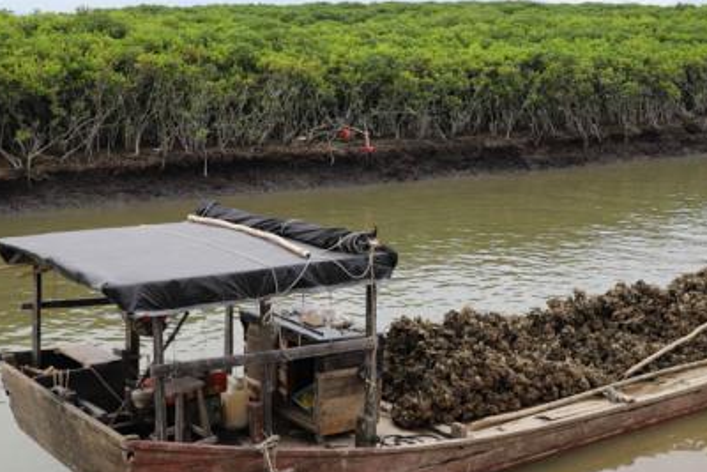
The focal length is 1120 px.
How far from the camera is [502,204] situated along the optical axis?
92.0 feet

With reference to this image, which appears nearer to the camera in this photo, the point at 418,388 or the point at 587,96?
the point at 418,388

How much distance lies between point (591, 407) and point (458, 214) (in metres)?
15.0

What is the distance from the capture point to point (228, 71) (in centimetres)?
3005

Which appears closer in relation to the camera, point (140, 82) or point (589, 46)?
point (140, 82)

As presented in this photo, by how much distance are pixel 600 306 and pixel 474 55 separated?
21189mm

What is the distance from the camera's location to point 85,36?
29698mm

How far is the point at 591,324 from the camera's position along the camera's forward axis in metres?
13.6

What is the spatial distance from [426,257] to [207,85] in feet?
31.9

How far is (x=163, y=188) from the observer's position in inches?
1120

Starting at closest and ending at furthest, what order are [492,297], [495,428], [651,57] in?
[495,428] → [492,297] → [651,57]

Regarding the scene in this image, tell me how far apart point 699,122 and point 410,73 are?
40.2 ft

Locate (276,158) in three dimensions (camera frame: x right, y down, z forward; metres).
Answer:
(-2.06, -2.09, 30.26)

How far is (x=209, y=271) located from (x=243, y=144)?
71.5ft

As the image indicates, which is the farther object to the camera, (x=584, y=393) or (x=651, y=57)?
(x=651, y=57)

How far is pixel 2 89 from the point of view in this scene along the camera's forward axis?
25.8 meters

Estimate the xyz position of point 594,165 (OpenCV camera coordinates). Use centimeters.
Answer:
(759, -223, 3502)

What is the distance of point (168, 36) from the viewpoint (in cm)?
3069

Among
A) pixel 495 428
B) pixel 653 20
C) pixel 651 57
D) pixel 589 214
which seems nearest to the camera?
pixel 495 428

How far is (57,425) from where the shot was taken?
9.35 metres

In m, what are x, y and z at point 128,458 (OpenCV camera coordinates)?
(-1.66, 1.64, 8.34)

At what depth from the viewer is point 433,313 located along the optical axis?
16.9m

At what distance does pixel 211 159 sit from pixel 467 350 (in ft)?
61.4
